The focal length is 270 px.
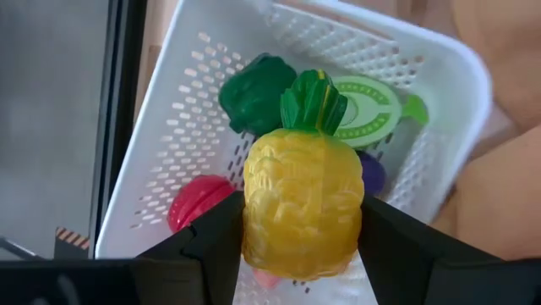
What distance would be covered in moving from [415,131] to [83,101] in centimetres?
190.0

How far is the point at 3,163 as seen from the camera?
73.66 inches

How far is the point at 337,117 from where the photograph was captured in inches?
4.33

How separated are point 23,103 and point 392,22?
8.013 feet

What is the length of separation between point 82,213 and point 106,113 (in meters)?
1.591

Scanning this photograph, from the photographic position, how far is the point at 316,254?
0.088 meters

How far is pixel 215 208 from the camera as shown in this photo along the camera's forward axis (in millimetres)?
87

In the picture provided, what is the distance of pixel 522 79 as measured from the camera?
0.564 ft

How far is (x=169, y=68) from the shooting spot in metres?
0.183

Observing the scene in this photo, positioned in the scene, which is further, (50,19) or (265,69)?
(50,19)

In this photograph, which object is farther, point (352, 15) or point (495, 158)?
point (495, 158)

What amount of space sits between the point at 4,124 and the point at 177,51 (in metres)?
2.478

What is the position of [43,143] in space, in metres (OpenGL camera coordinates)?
(-1.466, 0.072, -1.729)

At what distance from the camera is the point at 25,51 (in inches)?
72.02

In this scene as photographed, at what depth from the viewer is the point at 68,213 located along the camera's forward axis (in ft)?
5.307

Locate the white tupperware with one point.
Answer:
(194, 110)

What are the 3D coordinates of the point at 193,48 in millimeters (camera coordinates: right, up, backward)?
(-55, 73, -188)

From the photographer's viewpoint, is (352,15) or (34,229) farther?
(34,229)
